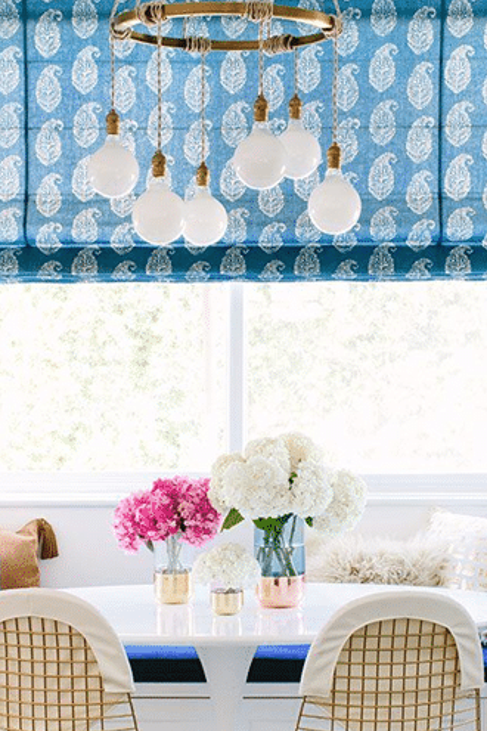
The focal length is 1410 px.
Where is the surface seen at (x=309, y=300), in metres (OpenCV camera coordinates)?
(0.23, -0.23, 4.93)

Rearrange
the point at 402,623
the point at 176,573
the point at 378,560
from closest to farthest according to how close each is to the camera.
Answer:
1. the point at 402,623
2. the point at 176,573
3. the point at 378,560

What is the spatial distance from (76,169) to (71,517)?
1.18m

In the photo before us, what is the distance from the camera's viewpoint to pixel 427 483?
4862 millimetres

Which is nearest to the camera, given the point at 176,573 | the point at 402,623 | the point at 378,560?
the point at 402,623

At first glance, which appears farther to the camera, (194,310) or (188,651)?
(194,310)

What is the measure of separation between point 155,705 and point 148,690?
0.15 ft

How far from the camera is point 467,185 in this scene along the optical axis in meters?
4.81

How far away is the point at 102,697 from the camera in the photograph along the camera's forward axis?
3.01 meters

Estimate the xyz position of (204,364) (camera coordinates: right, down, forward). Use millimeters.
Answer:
(-137, -5, 4933)

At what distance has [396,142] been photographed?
4.81m

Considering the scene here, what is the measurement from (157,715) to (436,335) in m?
1.72

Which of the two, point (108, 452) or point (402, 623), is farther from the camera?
point (108, 452)

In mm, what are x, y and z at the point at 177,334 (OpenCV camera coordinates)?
(-229, -108, 4929)

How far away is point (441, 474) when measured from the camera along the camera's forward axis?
16.0 feet

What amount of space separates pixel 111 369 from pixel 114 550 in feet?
2.08

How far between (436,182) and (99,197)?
1.14m

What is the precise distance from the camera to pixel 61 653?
3080 mm

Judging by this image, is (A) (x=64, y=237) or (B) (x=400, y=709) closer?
(B) (x=400, y=709)

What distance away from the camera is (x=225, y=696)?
11.5 ft

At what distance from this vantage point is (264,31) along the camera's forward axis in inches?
185

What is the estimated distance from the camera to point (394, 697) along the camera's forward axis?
302 cm

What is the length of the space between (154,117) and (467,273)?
1.18m
